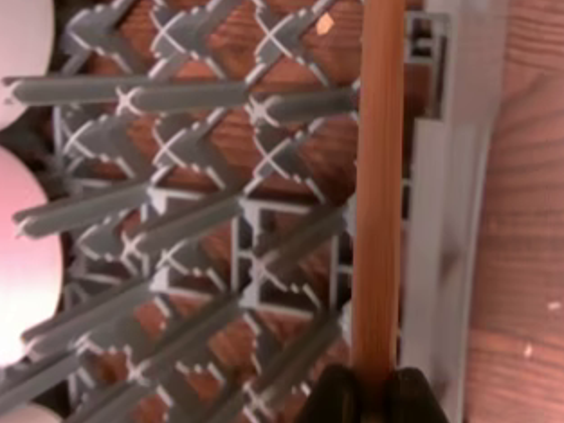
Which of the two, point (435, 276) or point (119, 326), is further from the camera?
point (119, 326)

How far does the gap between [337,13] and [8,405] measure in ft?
0.831

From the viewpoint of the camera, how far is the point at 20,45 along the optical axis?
0.258 m

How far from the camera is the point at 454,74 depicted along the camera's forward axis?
0.156m

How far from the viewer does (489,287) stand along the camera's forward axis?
0.875 feet

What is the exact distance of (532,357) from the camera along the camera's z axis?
0.265 metres

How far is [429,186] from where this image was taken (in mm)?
163

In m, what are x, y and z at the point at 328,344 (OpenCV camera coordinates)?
(0.022, 0.060, 0.266)

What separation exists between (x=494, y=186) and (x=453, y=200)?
91 millimetres

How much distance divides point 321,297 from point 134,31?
16.4cm

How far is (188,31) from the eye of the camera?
11.03 inches

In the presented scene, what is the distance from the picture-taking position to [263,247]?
0.940 feet

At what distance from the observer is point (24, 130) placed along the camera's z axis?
0.320 metres

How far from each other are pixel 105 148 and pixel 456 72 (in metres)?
0.202

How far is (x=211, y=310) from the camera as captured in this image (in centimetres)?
28.5

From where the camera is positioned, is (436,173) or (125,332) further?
(125,332)

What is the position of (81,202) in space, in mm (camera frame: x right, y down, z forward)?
(-85, -4, 269)

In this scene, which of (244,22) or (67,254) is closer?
(244,22)

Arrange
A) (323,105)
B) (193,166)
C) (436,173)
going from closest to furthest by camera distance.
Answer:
(436,173) < (323,105) < (193,166)

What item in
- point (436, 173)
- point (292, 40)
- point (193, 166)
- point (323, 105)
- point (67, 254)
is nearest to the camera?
point (436, 173)

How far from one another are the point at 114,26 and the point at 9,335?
156 mm

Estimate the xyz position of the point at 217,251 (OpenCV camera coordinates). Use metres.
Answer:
(-0.031, 0.020, 0.304)

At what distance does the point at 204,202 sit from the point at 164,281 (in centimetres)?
6.7
